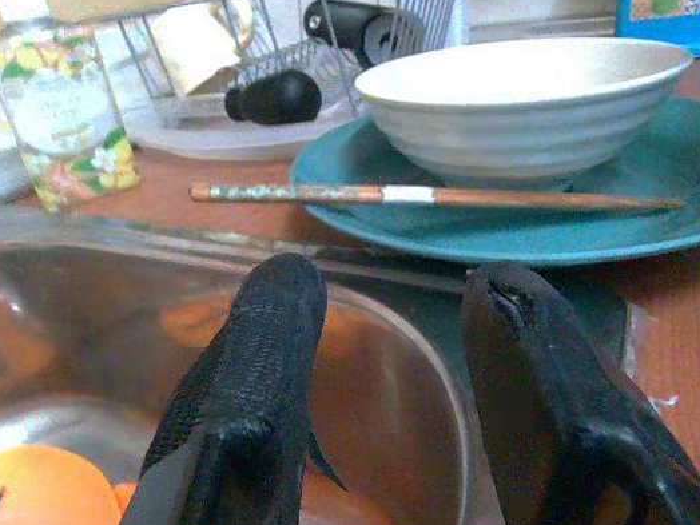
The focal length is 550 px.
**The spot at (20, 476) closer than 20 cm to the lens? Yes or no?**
no

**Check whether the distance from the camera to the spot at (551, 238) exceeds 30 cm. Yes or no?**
no

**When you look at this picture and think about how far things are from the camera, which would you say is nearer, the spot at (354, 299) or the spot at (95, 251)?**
the spot at (354, 299)

